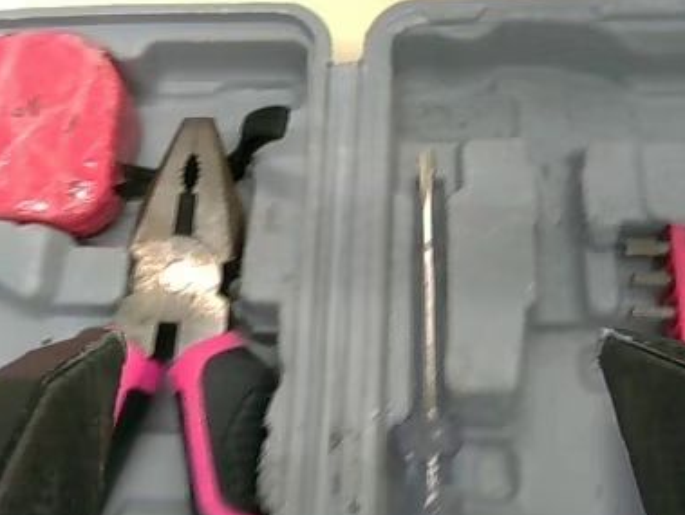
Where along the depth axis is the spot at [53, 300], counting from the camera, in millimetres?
168

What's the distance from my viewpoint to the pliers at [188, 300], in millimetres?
160

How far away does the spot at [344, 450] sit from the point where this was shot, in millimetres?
141

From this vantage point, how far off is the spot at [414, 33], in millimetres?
182

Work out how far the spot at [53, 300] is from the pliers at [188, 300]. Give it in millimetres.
36

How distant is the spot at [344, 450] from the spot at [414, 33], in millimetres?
105

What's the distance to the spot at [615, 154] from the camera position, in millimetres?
167

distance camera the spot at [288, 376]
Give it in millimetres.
151

